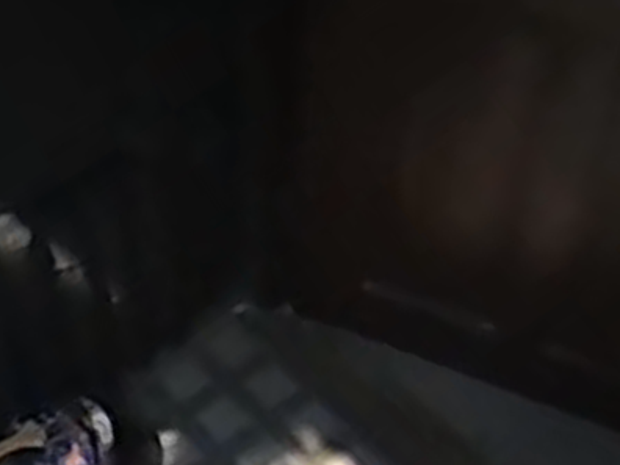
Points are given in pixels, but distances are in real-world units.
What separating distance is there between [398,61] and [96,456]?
694 millimetres

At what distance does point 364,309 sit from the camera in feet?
7.029

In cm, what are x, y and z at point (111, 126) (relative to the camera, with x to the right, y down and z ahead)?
(-31.2, -16.8, 193.9)

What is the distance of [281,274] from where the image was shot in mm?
2068

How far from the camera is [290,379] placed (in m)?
2.013

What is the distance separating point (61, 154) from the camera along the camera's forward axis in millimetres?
1989

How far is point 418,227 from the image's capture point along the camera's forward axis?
77.87 inches

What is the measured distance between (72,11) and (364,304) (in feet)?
2.272

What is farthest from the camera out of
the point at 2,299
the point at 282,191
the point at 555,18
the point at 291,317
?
the point at 291,317

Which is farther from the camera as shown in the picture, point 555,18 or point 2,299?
point 2,299

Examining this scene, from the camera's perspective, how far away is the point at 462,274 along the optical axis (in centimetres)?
204.3

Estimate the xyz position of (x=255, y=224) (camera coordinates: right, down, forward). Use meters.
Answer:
(-0.088, -0.013, 2.011)

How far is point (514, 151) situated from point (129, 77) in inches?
22.99

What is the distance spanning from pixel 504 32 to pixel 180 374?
0.795 metres

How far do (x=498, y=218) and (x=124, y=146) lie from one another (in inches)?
23.29

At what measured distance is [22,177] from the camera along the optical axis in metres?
2.011

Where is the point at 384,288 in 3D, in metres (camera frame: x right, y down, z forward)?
(0.123, 0.094, 2.086)

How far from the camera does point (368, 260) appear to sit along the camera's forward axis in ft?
6.749

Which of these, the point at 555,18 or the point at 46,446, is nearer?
the point at 555,18

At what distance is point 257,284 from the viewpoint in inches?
82.45

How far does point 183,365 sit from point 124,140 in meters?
0.389

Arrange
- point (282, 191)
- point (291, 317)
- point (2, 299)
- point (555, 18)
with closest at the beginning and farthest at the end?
point (555, 18) < point (2, 299) < point (282, 191) < point (291, 317)

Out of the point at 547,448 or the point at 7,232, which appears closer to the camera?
the point at 7,232
